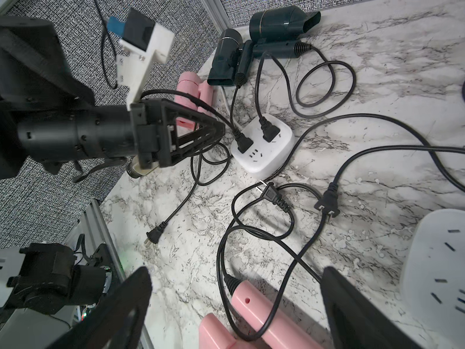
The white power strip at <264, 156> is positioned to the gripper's right.
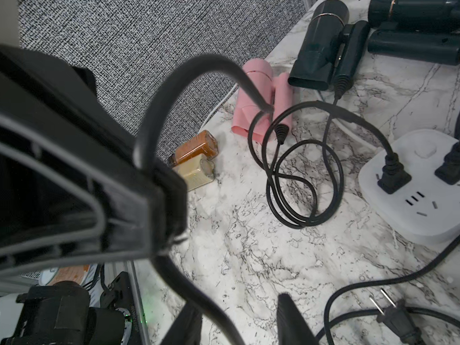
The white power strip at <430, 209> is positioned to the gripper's right.
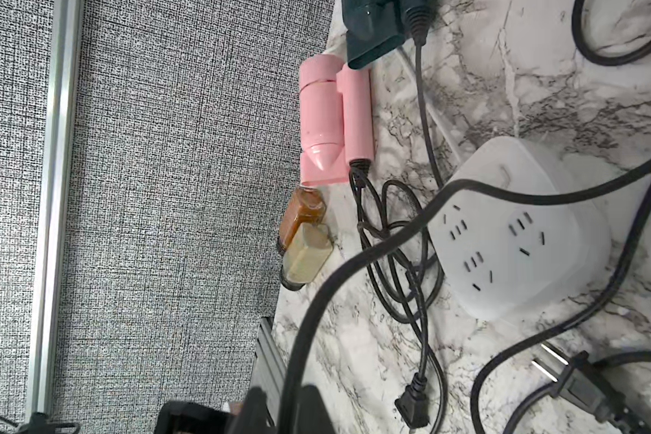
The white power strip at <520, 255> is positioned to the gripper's right.
